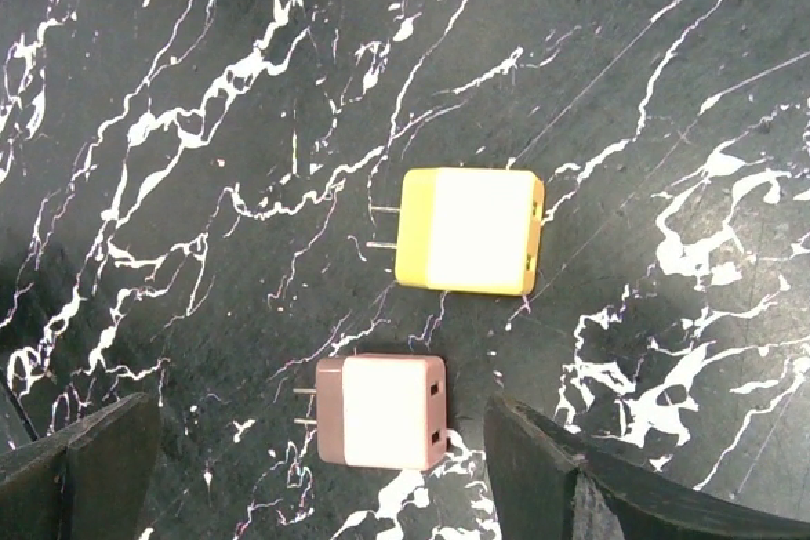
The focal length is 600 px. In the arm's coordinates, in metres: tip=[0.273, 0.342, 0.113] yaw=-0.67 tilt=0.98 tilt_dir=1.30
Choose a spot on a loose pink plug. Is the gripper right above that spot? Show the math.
Loose pink plug: at (380, 412)
Going straight down, the gripper lands at: (427, 384)
Offset right in the picture ≈ -0.017 m
Offset up in the picture ≈ -0.011 m
Picture right, in the arm's axes = (cos(yaw), sin(yaw)) = (cos(-0.67), sin(-0.67)) = (0.784, -0.621)
Picture up, in the arm's axes = (-sin(yaw), cos(yaw)) = (0.621, 0.784)
Move = offset right × picture right + offset up × picture up = -0.017 × (0.784, -0.621) + (-0.011) × (0.621, 0.784) = (-0.020, 0.002) m
New position = tip + move = (0.273, 0.342) + (-0.020, 0.002) = (0.253, 0.344) m
Distance to move = √((-0.020)² + 0.002²) = 0.02010 m
Lined up (within 0.02 m)? 0.02010 ≥ 0.02, so no
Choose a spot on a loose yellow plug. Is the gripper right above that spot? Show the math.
Loose yellow plug: at (469, 229)
Going straight down, the gripper lands at: (427, 384)
Offset right in the picture ≈ 0.018 m
Offset up in the picture ≈ 0.051 m
Picture right, in the arm's axes = (cos(yaw), sin(yaw)) = (cos(-0.67), sin(-0.67)) = (0.784, -0.621)
Picture up, in the arm's axes = (-sin(yaw), cos(yaw)) = (0.621, 0.784)
Move = offset right × picture right + offset up × picture up = 0.018 × (0.784, -0.621) + 0.051 × (0.621, 0.784) = (0.046, 0.029) m
New position = tip + move = (0.273, 0.342) + (0.046, 0.029) = (0.319, 0.371) m
Distance to move = √(0.046² + 0.029²) = 0.054 m
Lined up (within 0.02 m)? 0.054 ≥ 0.02, so no
